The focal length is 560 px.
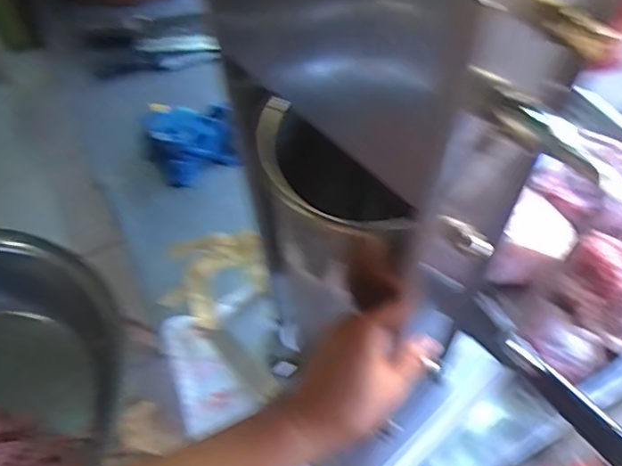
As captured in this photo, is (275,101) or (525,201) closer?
(275,101)

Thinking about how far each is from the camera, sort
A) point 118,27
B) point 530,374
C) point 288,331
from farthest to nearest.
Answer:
1. point 118,27
2. point 288,331
3. point 530,374

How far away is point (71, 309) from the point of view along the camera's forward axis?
42.56 inches

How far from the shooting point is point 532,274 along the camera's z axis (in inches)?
28.00

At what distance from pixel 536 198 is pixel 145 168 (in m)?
0.700

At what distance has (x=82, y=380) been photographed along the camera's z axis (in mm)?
1057

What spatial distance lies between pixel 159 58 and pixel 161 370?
736 mm

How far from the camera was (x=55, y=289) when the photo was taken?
41.99 inches

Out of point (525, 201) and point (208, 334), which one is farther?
point (525, 201)

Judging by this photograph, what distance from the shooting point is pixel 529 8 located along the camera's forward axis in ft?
0.790

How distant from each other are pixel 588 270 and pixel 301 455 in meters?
0.472

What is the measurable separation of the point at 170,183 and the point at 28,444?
18.51 inches

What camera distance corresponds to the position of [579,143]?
2.634 ft

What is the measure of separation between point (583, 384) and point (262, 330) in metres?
0.409

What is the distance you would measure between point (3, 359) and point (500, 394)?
87.4cm

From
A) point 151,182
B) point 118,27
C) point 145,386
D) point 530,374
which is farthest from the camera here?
point 145,386

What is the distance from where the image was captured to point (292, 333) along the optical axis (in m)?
0.718

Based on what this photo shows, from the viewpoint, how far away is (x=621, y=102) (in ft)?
6.534

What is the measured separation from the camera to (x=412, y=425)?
672 millimetres

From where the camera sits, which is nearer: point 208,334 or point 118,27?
point 208,334

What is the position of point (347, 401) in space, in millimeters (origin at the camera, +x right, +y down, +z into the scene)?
(26, 117, 388)

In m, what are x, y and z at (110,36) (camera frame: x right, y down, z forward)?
(-0.411, -0.403, 1.153)

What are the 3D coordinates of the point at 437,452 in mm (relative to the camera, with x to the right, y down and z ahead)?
(150, 260, 659)
